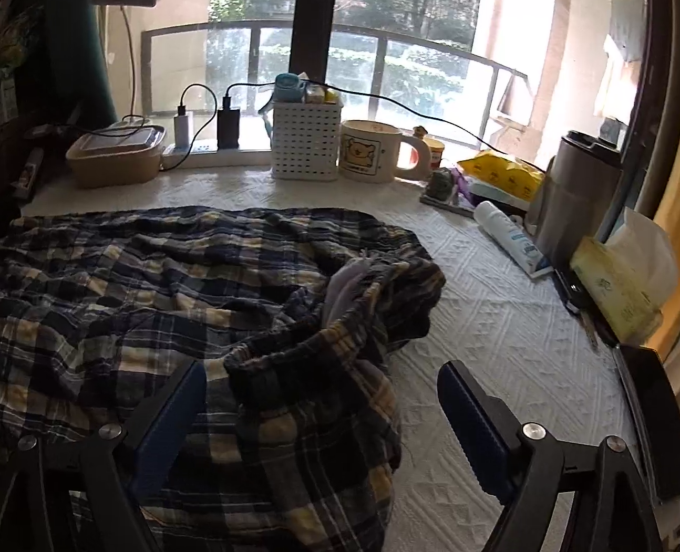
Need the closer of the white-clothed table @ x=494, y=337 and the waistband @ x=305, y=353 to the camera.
The waistband

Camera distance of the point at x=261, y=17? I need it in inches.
56.2 in

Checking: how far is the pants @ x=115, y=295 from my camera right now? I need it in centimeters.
21.7 cm

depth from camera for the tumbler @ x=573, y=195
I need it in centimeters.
28.0 cm

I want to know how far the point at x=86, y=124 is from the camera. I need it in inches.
15.7 in

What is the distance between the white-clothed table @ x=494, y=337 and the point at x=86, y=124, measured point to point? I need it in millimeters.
680 mm

